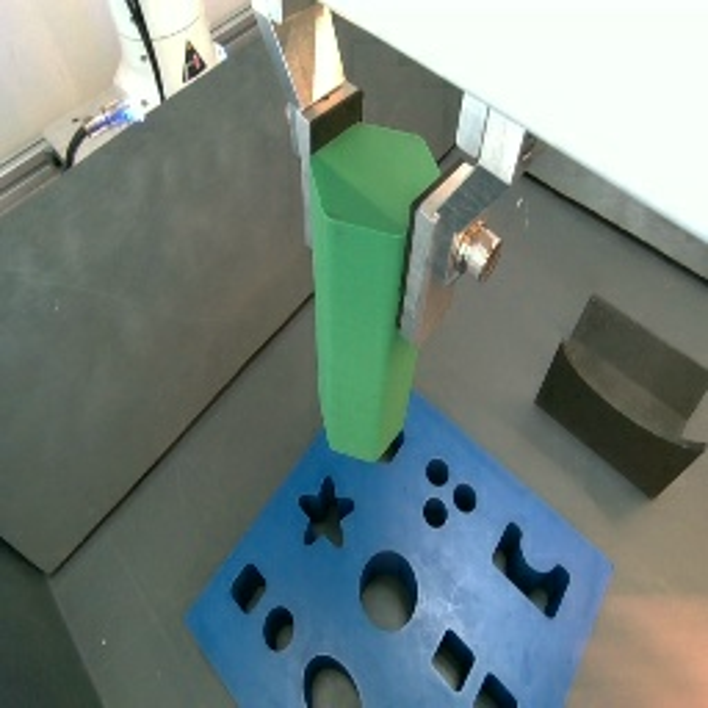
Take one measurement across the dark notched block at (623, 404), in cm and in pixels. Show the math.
Actual size ≈ 11.7 cm
Edge pixels: (592, 447), (668, 345)
Size in the image = √((668 - 592)² + (447 - 345)²) = 127 px
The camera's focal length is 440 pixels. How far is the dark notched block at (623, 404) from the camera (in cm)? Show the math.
Distance = focal length · actual size / size in the image = 440 · 11.7 / 127 = 40.5 cm
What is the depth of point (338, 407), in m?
0.175
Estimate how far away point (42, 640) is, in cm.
33.1
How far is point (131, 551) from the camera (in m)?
0.392
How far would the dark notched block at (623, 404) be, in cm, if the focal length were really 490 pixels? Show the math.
Distance = focal length · actual size / size in the image = 490 · 11.7 / 127 = 45.1 cm
